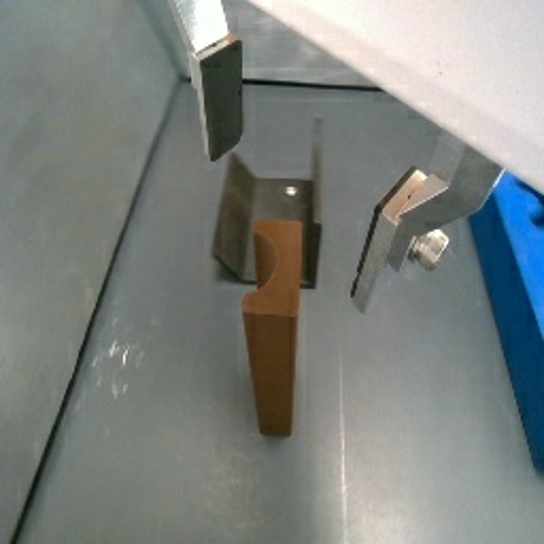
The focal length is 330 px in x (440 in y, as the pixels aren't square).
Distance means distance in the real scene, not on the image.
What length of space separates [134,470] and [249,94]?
42.1 cm

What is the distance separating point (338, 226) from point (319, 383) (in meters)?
0.149

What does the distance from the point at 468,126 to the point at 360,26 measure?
29 mm

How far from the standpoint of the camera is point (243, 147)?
0.459m

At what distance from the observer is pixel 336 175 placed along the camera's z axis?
42.8 centimetres

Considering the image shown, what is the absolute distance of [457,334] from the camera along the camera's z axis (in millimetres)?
321

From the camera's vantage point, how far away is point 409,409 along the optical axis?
0.953 ft

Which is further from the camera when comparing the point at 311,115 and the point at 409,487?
the point at 311,115

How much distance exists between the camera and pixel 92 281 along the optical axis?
0.343 meters

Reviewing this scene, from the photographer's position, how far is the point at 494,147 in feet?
0.212

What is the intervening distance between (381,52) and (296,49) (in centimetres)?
49.1

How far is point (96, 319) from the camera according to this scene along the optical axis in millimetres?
343

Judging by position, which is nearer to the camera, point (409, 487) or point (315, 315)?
point (409, 487)

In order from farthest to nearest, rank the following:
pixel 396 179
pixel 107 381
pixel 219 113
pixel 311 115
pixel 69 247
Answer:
pixel 311 115
pixel 396 179
pixel 69 247
pixel 107 381
pixel 219 113

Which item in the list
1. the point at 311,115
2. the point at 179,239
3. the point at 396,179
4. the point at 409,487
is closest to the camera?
the point at 409,487

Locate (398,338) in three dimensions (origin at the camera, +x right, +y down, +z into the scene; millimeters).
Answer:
(128, 47, 321)

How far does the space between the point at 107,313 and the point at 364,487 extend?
0.275 m

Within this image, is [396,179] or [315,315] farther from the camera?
[396,179]

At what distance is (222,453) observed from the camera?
279mm

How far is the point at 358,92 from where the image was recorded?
0.510 meters

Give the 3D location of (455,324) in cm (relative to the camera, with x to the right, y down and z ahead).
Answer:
(18.7, 3.7, 32.6)

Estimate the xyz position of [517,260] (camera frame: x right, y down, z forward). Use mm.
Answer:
(226, -9, 296)

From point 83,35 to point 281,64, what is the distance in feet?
0.907
